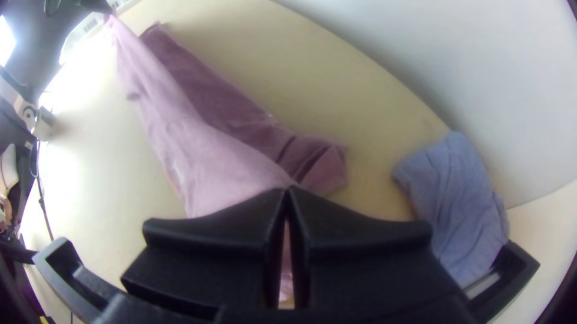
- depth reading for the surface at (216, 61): 0.337 m
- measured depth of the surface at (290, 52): 0.354 m
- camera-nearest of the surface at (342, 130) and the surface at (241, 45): The surface at (342, 130)
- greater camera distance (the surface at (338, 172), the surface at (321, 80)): The surface at (321, 80)
